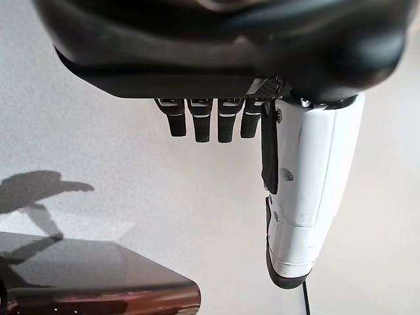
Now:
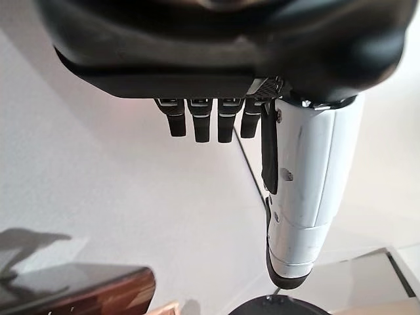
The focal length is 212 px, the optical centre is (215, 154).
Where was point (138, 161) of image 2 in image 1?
[198, 168]
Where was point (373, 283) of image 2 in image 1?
out of view
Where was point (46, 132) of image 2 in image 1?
[131, 120]
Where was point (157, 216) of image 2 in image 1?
[202, 229]
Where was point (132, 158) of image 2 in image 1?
[194, 163]
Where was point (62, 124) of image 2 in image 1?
[145, 116]
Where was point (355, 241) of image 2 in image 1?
out of view
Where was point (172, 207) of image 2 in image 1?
[217, 224]
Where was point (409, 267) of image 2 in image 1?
out of view
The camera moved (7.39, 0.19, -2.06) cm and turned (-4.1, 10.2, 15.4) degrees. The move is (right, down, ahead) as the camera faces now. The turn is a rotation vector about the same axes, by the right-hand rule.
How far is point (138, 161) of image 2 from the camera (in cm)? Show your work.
Same point in image 1: (198, 168)
Lens distortion: small
Corrected for the turn = (198, 168) rotated by (4.1, -10.2, -15.4) degrees = (162, 162)
Shift in x = 162 - 138 = 24 px
Pixels from centre = 162 - 215 = -53 px
Depth = (focal length * move right - pixels from centre * move ahead) / shift = (212 * 7.39 - (-53) * (-2.06)) / 24 = (1566.68 - 109.18) / 24 = 1457.5 / 24 = 60.7 cm
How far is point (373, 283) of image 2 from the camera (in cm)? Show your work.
Same point in image 1: out of view, so can't triangulate
Depth: about 76.3 cm
